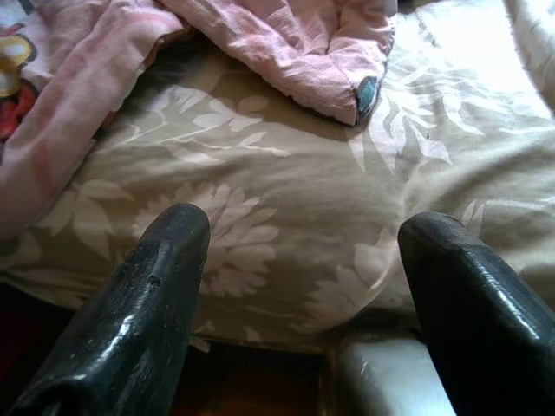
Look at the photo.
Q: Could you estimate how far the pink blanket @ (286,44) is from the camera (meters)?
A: Approx. 0.287 m.
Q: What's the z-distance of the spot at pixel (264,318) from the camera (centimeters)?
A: Approx. 29.4 cm.
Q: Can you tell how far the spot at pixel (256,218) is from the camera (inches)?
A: Approx. 9.6 in.
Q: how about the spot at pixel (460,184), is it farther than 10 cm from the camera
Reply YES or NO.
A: YES.
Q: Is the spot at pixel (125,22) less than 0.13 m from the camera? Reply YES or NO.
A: NO.
